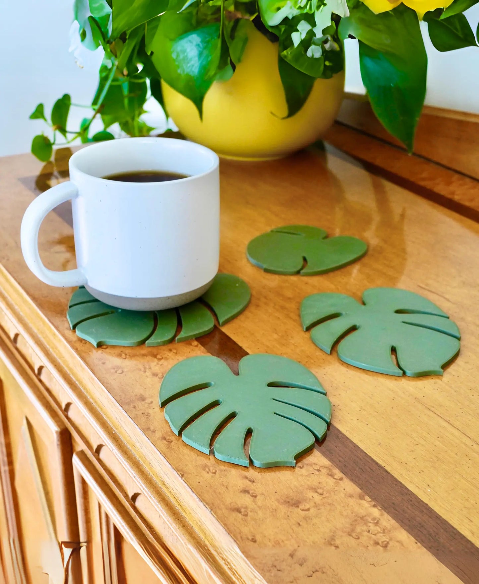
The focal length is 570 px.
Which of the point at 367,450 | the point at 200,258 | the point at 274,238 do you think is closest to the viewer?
the point at 367,450

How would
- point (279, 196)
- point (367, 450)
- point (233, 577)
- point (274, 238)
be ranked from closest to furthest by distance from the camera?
point (233, 577) → point (367, 450) → point (274, 238) → point (279, 196)

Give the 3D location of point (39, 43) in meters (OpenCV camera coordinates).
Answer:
(-0.37, -0.46, 1.05)

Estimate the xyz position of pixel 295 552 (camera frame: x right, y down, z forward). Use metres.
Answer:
(0.03, 0.12, 0.26)

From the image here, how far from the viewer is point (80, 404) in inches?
14.8

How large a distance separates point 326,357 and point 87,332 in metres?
0.17

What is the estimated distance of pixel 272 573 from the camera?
0.84ft

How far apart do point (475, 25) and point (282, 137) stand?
245 millimetres

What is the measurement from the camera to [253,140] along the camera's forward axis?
2.22 feet

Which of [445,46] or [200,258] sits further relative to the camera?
[445,46]

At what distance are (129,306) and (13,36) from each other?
823 millimetres

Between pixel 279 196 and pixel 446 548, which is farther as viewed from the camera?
pixel 279 196

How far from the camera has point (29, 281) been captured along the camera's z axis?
1.56 ft

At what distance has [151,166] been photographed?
1.51 ft

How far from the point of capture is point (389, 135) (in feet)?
2.35

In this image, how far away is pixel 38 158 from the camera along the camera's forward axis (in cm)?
71

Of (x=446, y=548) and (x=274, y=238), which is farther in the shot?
(x=274, y=238)

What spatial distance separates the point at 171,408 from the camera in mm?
341

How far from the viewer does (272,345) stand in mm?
412

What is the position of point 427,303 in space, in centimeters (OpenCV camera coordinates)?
(15, 1, 45)

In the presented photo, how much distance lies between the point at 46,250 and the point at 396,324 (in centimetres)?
31

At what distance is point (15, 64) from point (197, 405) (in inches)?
36.6

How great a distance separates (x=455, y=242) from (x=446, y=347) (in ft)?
0.61
